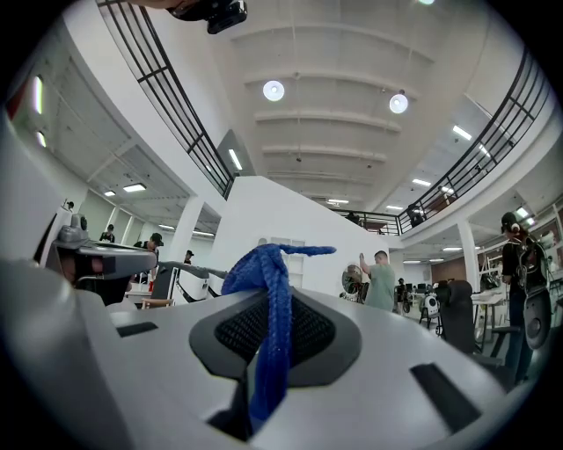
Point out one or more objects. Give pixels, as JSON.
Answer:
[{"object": "blue cloth", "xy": [278, 311]}]

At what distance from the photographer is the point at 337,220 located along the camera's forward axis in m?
2.847

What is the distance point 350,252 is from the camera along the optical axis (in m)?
2.561

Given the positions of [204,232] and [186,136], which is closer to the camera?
[186,136]

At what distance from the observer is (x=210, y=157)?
296.2cm

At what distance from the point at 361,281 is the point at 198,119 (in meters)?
4.771

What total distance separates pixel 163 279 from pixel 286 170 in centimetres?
626.1

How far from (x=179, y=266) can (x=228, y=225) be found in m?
1.675

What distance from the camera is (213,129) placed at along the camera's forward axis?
9.231 ft

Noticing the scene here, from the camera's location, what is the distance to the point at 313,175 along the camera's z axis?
6259mm

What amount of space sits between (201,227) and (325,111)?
249.75 inches

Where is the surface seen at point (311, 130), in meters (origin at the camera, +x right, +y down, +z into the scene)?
(1.153, -3.461, 4.386)

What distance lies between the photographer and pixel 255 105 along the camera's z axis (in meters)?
3.796

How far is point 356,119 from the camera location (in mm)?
3504

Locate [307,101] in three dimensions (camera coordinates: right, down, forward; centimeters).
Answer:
(86.7, -400.4, 347.8)

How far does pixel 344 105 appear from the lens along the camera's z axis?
3.320 metres

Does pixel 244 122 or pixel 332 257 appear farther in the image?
pixel 244 122

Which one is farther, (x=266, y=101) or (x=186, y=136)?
(x=266, y=101)
